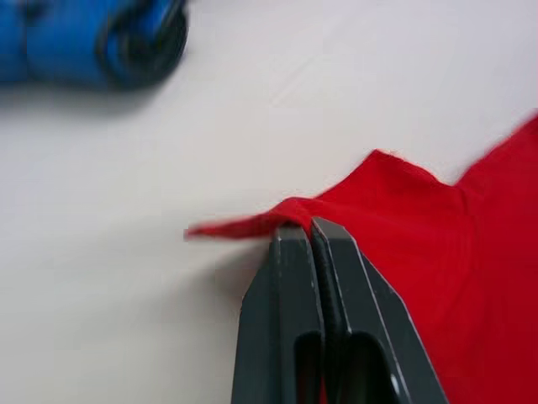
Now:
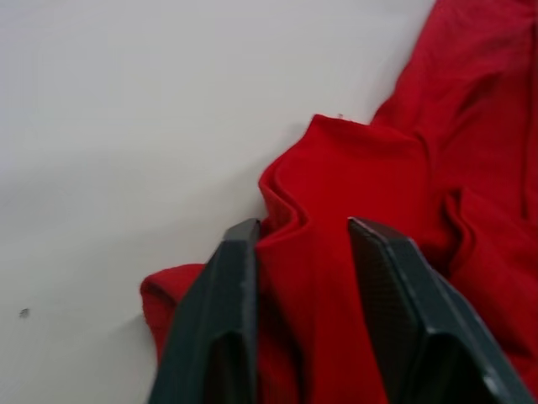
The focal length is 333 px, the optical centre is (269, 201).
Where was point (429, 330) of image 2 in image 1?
on the gripper
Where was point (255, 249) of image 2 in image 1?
on the gripper
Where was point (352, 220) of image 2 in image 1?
on the gripper
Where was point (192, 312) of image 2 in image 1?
on the gripper
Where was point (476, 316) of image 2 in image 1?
on the gripper
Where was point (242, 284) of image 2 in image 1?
on the gripper
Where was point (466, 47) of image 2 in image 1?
out of view
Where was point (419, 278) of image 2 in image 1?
on the gripper
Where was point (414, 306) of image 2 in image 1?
on the gripper
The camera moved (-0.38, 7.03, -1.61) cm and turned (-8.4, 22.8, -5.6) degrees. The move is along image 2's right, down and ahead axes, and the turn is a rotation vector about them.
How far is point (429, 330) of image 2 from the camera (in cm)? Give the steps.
Match in image 1: it moves with the camera, so can't triangulate
Depth by eye ≈ 5.7 cm
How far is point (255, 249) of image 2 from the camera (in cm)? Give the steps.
Match in image 1: it moves with the camera, so can't triangulate
Depth by eye ≈ 7.8 cm
